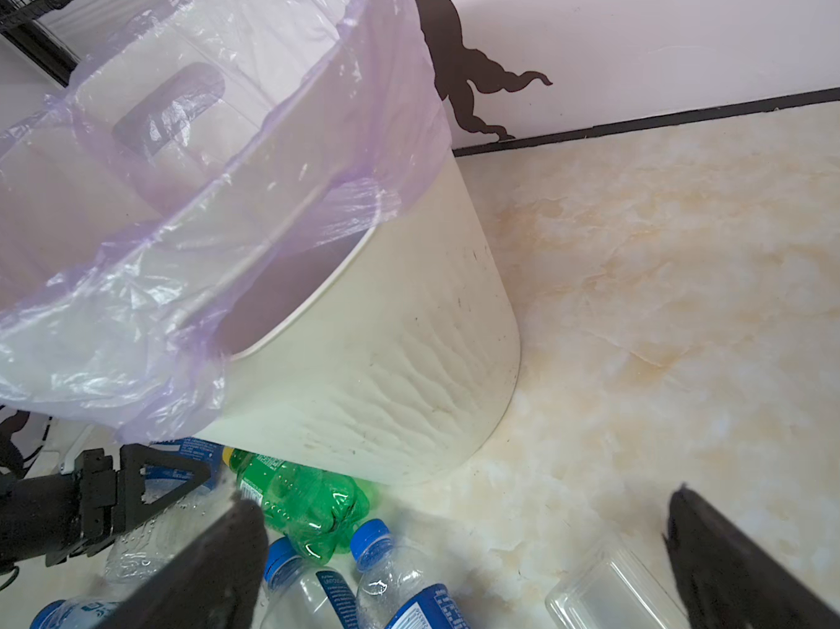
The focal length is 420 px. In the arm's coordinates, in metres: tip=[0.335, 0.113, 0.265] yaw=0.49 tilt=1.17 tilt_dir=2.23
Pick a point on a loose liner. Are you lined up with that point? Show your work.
Loose liner: pixel (145, 285)
Spot straight below the gripper: (595, 591)
Gap right in the image ≈ -0.081 m
Gap up in the image ≈ 0.054 m
Image right, in the arm's axes = (cos(yaw), sin(yaw)) = (cos(0.49), sin(0.49)) = (0.882, 0.471)
Image up, in the arm's axes = (-sin(yaw), cos(yaw)) = (-0.471, 0.882)
Move = gap right × image right + gap up × image up = -0.081 × (0.882, 0.471) + 0.054 × (-0.471, 0.882) = (-0.097, 0.009) m
New position = tip + move = (0.335, 0.113) + (-0.097, 0.009) = (0.238, 0.122) m
Length of the move = √((-0.097)² + 0.009²) = 0.097 m
Lined up (within 0.02 m)? 0.097 ≥ 0.02, so no
